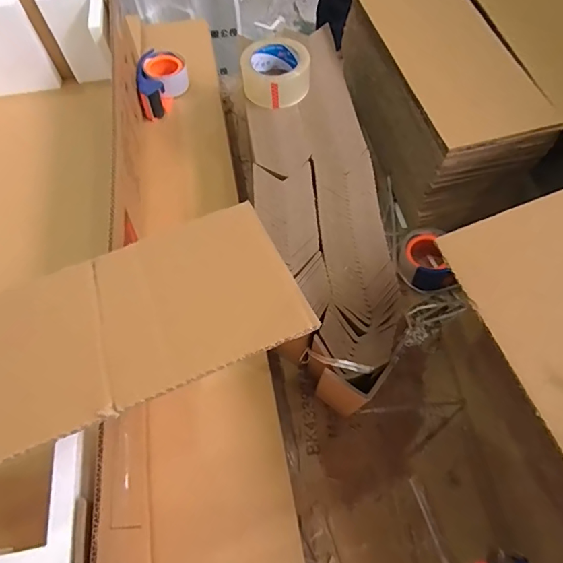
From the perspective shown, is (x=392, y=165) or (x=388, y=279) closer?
(x=388, y=279)

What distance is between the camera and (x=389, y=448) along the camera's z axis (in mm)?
605

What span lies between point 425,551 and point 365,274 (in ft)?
1.172

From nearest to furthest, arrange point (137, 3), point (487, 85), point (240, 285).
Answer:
point (240, 285) → point (487, 85) → point (137, 3)

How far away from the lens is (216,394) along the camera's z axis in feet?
1.910

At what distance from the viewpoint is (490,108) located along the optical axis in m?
0.882

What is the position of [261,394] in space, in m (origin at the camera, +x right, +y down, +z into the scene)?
(-0.027, 0.153, 0.587)

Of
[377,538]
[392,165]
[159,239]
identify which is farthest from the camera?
[392,165]

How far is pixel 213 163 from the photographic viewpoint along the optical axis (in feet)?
2.614

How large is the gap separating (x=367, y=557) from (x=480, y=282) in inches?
15.40

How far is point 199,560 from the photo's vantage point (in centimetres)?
50.2

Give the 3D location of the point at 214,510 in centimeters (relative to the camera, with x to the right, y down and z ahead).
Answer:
(-8.2, 28.0, 52.7)

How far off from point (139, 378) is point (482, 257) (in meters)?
0.313

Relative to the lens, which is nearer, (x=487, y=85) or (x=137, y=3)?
(x=487, y=85)

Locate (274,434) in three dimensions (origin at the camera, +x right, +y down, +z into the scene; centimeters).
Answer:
(-0.9, 20.0, 56.5)

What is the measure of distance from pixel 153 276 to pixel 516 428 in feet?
1.490

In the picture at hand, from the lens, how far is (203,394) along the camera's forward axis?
0.582 meters

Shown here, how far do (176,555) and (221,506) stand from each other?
70 millimetres

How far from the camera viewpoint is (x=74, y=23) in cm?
80.4

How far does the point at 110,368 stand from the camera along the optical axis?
32.4 cm

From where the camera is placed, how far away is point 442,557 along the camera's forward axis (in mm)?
545

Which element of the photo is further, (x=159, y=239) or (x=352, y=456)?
(x=352, y=456)

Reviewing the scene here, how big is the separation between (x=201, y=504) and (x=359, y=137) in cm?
55.3
